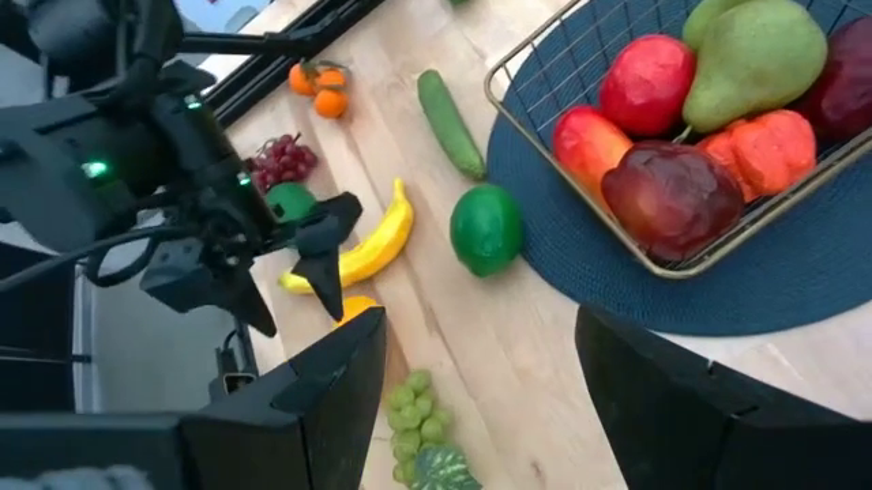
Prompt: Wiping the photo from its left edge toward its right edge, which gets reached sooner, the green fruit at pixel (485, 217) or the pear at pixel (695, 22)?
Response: the green fruit

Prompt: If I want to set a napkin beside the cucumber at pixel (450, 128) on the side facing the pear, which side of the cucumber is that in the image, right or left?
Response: right

